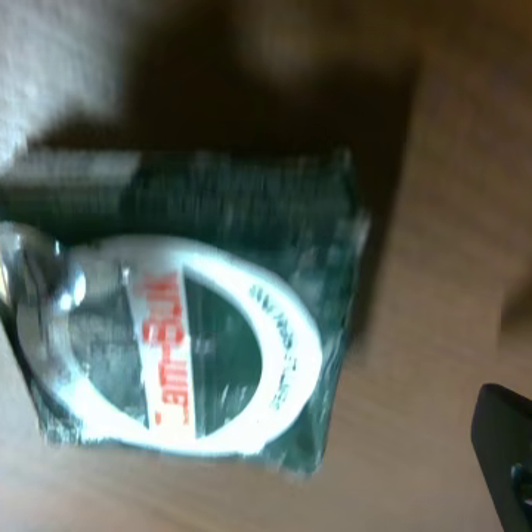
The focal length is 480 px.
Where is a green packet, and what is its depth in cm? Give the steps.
Pixel: (192, 356)
Edges: (0, 313), (349, 313)
Apparent span = 349 − 0 = 349 px
Real span ≈ 5.9 cm
Depth = focal length × real span ÷ apparent span = 480 × 5.9 ÷ 349 = 8.1 cm
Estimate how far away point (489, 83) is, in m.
0.076
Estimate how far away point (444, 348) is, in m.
0.111
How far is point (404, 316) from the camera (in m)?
0.107
